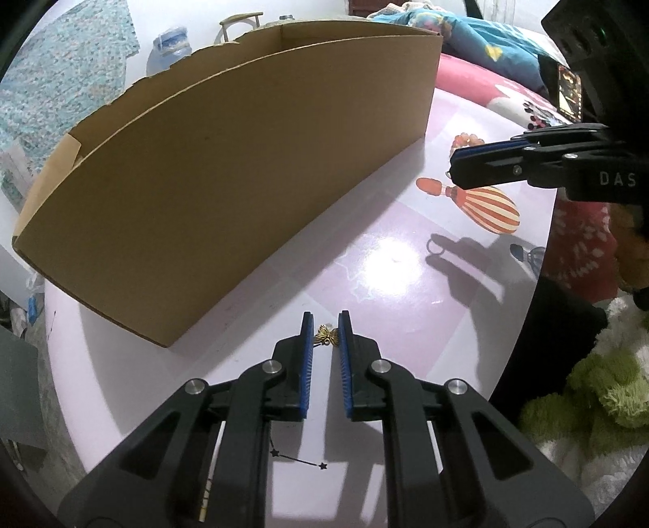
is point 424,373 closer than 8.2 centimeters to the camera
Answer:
no
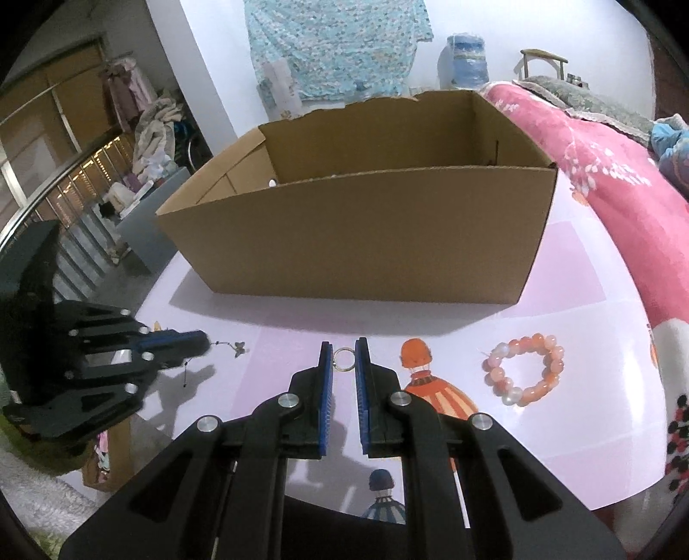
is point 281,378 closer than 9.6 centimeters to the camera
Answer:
no
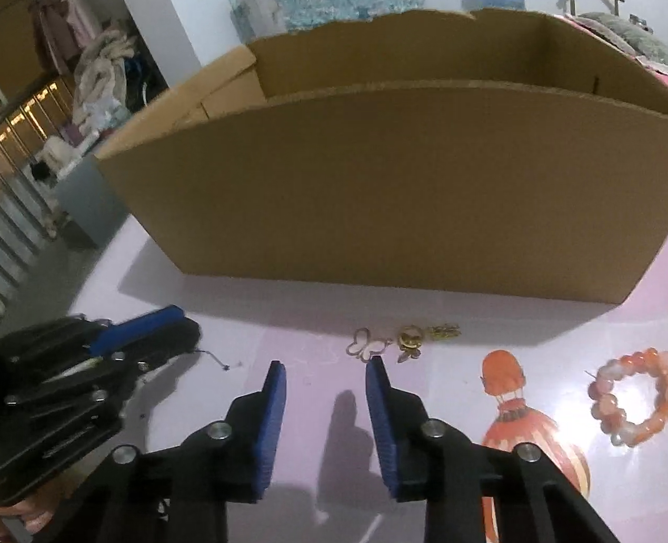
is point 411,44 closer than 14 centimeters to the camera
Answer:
no
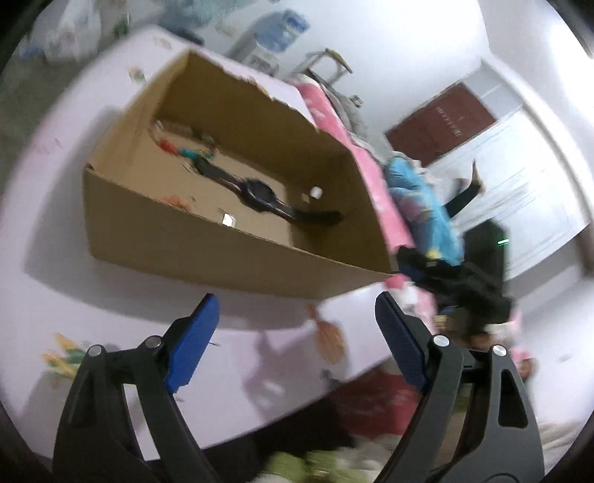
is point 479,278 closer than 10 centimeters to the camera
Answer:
no
